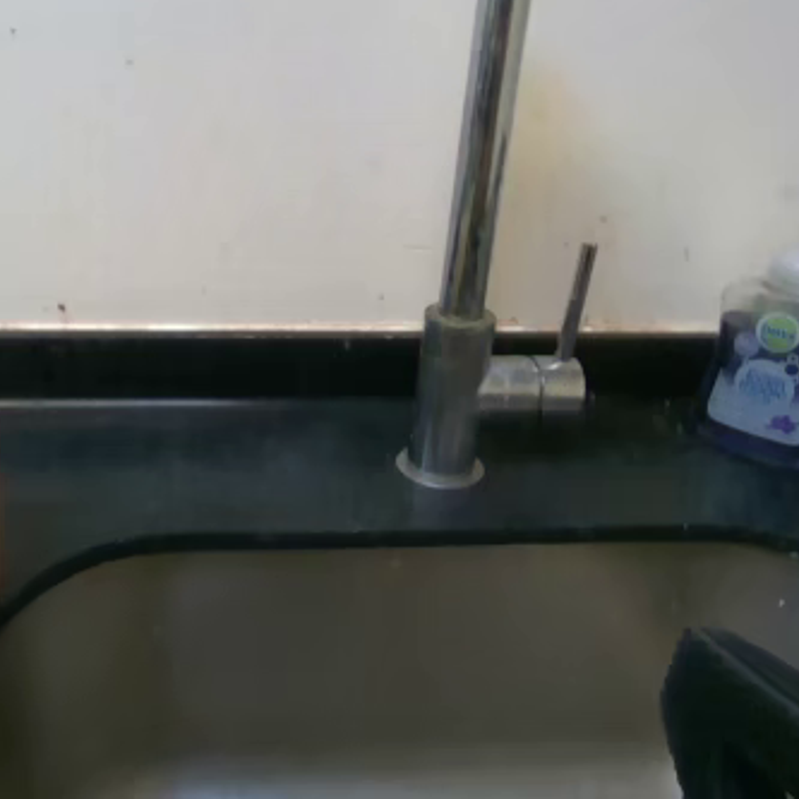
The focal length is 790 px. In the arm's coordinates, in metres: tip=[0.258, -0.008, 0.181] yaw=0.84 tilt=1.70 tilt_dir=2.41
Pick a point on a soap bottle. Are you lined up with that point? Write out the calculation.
Soap bottle: at (790, 361)
Where the gripper would land if lowered straight down: below the picture
Offset right in the picture ≈ 0.228 m
Offset up in the picture ≈ 0.289 m
Picture right, in the arm's axes = (cos(yaw), sin(yaw)) = (cos(0.84), sin(0.84)) = (0.667, 0.745)
Picture up, in the arm's axes = (-sin(yaw), cos(yaw)) = (-0.745, 0.667)
Move = offset right · picture right + offset up · picture up = 0.228 · (0.667, 0.745) + 0.289 · (-0.745, 0.667) = (-0.063, 0.363) m
Goal = tip + move = (0.258, -0.008) + (-0.063, 0.363) = (0.195, 0.355) m
Length of the move = √((-0.063)² + 0.363²) = 0.368 m
Lined up (within 0.02 m)? 0.368 ≥ 0.02, so no
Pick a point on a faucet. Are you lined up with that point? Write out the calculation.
Faucet: at (473, 200)
Where the gripper would land if lowered straight down: below the picture
Offset right in the picture ≈ 0.060 m
Offset up in the picture ≈ 0.262 m
Picture right, in the arm's axes = (cos(yaw), sin(yaw)) = (cos(0.84), sin(0.84)) = (0.667, 0.745)
Picture up, in the arm's axes = (-sin(yaw), cos(yaw)) = (-0.745, 0.667)
Move = offset right · picture right + offset up · picture up = 0.060 · (0.667, 0.745) + 0.262 · (-0.745, 0.667) = (-0.155, 0.219) m
Goal = tip + move = (0.258, -0.008) + (-0.155, 0.219) = (0.103, 0.211) m
Length of the move = √((-0.155)² + 0.219²) = 0.268 m
Lined up (within 0.02 m)? 0.268 ≥ 0.02, so no
